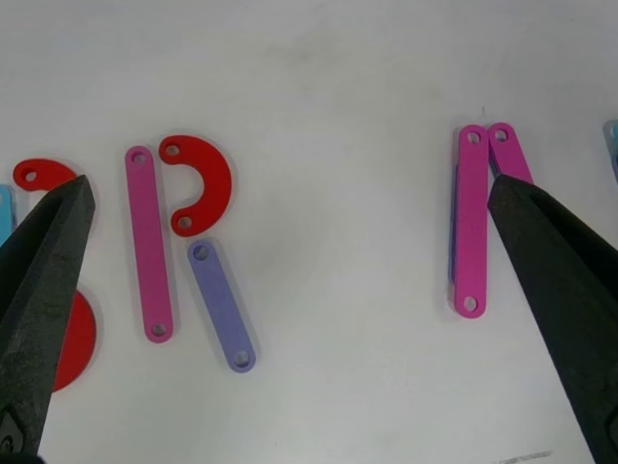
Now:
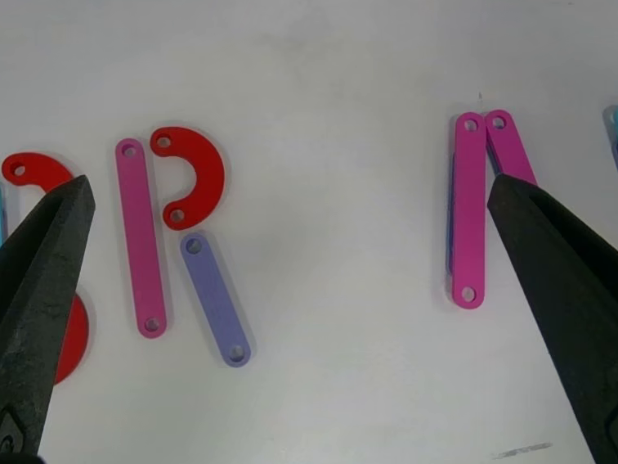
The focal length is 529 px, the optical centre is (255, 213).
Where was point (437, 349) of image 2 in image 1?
[440, 357]
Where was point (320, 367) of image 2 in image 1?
[324, 373]
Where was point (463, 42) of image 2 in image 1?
[467, 56]
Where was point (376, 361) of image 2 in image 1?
[379, 368]
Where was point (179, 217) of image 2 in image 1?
[186, 224]
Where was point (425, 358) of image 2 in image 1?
[427, 366]
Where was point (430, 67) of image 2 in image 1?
[434, 80]
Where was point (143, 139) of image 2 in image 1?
[152, 147]
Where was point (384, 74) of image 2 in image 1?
[389, 86]
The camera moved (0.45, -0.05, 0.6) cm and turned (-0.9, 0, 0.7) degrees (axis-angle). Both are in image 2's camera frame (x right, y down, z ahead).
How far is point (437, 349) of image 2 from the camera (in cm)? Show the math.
Match in image 1: (440, 357)
Lens distortion: small
Corrected for the turn = (440, 357) rotated by (0.9, 0, -0.7) degrees = (441, 346)
Parallax in x = 441 - 437 = 4 px, too small to triangulate
Estimated depth ≈ 33.1 cm
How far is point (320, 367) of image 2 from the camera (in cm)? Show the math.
Match in image 1: (324, 373)
Lens distortion: small
Corrected for the turn = (324, 373) rotated by (0.9, 0, -0.7) degrees = (326, 363)
Parallax in x = 326 - 320 = 6 px, too small to triangulate
Estimated depth ≈ 32.7 cm
